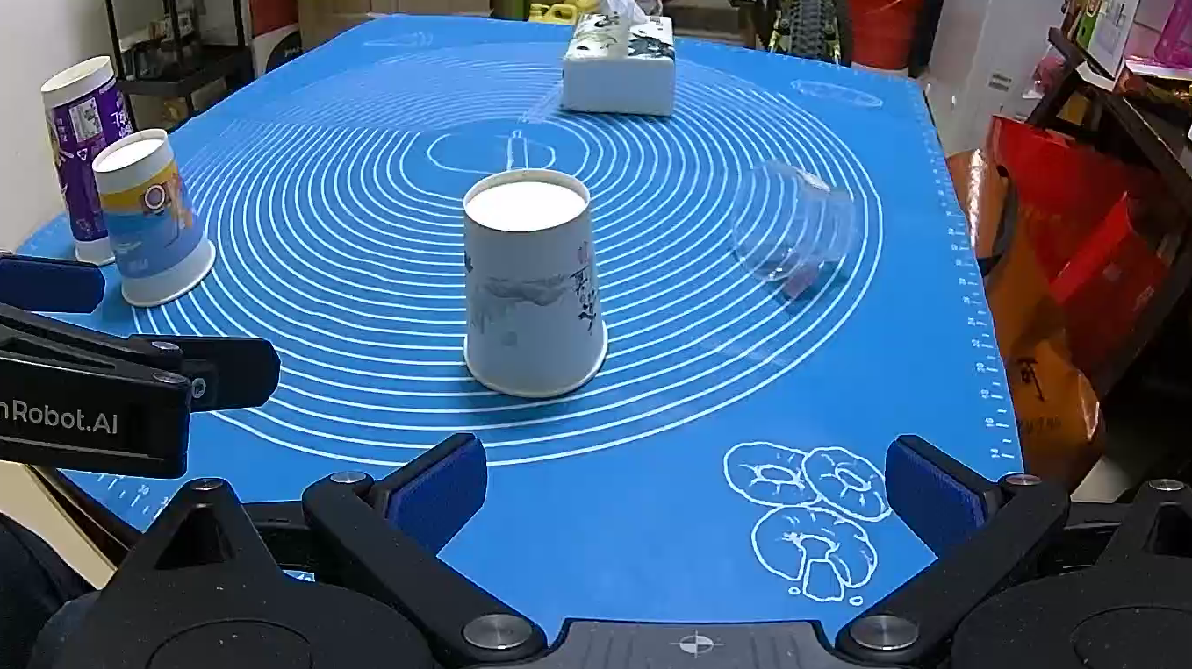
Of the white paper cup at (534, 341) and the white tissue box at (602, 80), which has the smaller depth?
The nearer one is the white paper cup.
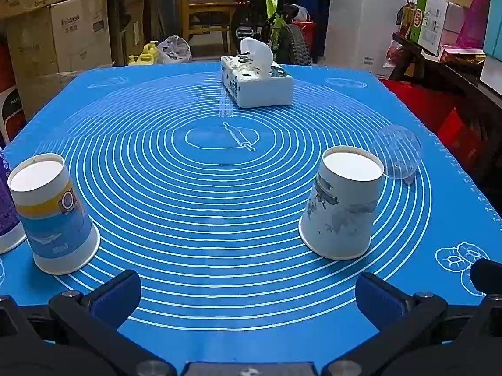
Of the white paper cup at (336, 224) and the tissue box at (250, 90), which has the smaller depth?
The nearer one is the white paper cup.
